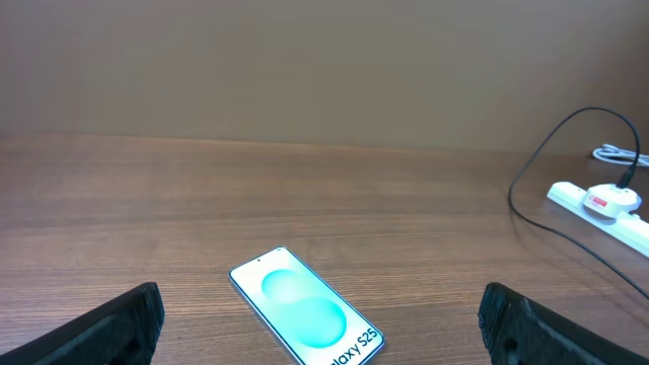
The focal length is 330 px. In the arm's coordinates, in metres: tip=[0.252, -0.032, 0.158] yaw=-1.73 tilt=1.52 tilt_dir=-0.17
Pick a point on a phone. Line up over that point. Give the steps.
Phone: pixel (326, 334)
Where the gripper would land: below the picture
Offset right in the picture ≈ 0.022 m
Offset up in the picture ≈ 0.108 m
Picture right, in the arm's axes = (cos(yaw), sin(yaw)) = (cos(-1.73), sin(-1.73)) = (-0.159, -0.987)
Picture up, in the arm's axes = (-sin(yaw), cos(yaw)) = (0.987, -0.159)
Move = offset right × picture right + offset up × picture up = 0.022 × (-0.159, -0.987) + 0.108 × (0.987, -0.159) = (0.103, -0.039) m
Target = tip + move = (0.252, -0.032) + (0.103, -0.039) = (0.355, -0.071) m
Length of the move = √(0.103² + (-0.039)²) = 0.110 m
Lined up before moving (within 0.02 m)? 0.110 ≥ 0.02, so no
